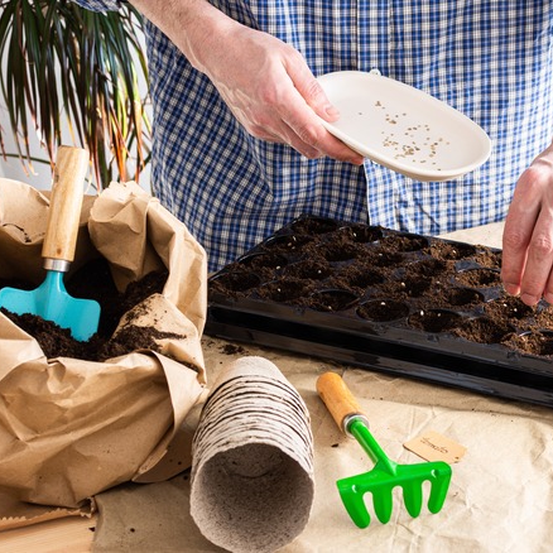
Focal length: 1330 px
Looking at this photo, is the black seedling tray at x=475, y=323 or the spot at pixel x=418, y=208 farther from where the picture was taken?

spot at pixel x=418, y=208

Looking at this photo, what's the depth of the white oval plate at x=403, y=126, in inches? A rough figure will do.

50

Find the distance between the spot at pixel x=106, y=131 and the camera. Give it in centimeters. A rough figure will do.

185

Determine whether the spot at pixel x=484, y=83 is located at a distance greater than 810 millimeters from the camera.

yep

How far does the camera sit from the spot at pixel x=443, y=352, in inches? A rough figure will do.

45

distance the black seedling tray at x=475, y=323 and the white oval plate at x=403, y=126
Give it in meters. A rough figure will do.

0.22

